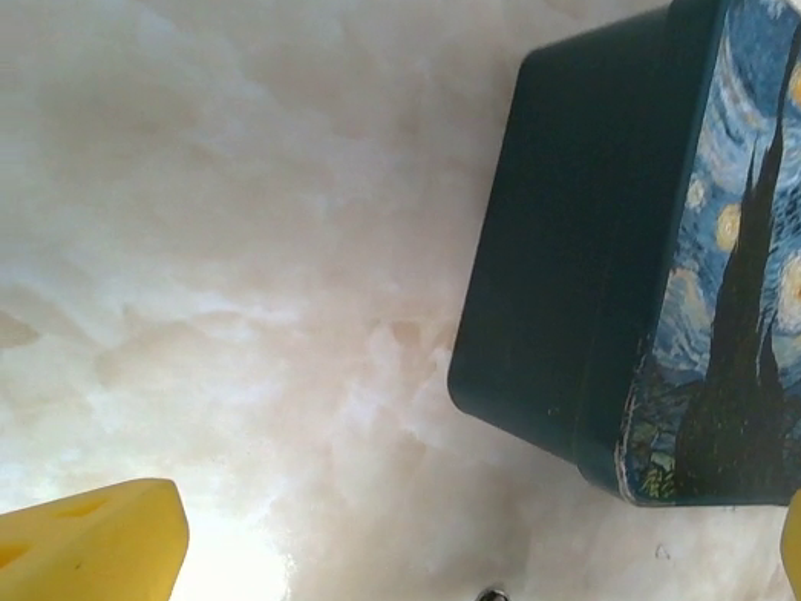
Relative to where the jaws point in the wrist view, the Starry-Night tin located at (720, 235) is 2.2 cm up.
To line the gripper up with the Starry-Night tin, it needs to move 5.6 cm right.
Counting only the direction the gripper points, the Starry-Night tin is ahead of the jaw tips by 6.6 cm.
